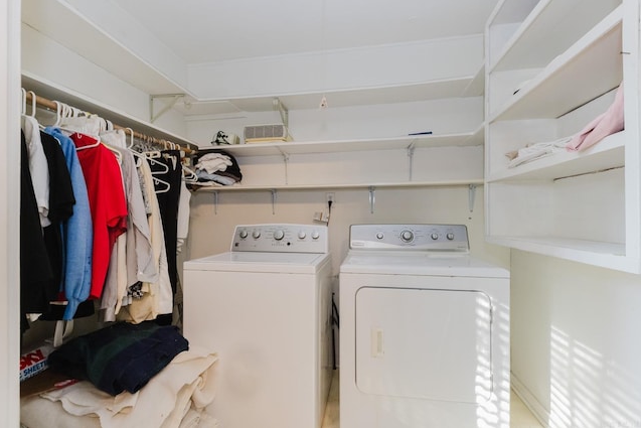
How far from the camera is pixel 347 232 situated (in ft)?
7.11

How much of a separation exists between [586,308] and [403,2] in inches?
72.2

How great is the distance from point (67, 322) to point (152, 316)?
1.13 feet

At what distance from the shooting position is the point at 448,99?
205cm

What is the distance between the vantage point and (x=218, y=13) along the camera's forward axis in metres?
1.72

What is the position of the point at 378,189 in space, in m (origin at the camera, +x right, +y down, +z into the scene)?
(0.44, -0.18, 2.14)

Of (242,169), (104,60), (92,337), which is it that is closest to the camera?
(92,337)

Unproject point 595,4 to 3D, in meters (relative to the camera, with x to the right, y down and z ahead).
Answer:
(1.02, -0.78, 1.04)

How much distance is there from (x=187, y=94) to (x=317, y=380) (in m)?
1.95

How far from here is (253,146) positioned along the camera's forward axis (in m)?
2.01

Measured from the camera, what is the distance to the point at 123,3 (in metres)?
1.66

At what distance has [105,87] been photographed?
5.53ft

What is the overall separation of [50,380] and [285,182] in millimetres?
1693

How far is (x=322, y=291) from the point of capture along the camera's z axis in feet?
5.00

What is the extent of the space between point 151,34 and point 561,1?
2261mm

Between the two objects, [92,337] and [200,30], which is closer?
[92,337]

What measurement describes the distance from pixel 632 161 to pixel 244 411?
68.2 inches

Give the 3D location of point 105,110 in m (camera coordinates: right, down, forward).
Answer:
(-1.09, -0.52, 1.42)

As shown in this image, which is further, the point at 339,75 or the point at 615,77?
the point at 339,75

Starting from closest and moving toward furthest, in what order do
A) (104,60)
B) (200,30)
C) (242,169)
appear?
(104,60)
(200,30)
(242,169)

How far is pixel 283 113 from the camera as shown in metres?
2.18

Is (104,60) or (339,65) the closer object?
(104,60)

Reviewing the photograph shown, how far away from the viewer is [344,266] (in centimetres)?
135
